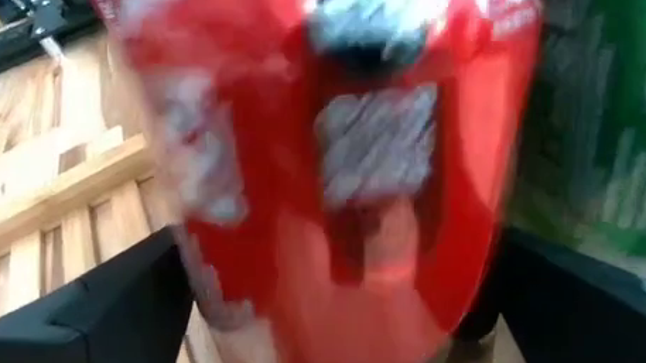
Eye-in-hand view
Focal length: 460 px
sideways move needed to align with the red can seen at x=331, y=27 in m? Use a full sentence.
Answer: Centering the tool tip on the red can seen at x=331, y=27 calls for a sideways translation of 0.008 m left.
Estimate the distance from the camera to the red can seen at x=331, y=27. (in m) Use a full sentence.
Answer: In this image, the depth of the red can seen at x=331, y=27 is roughly 0.056 m.
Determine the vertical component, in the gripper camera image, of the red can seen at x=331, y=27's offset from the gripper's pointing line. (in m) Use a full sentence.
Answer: In the eye-in-hand camera, the up/down gap between the gripper's aim and the red can seen at x=331, y=27 is 0.051 m up.
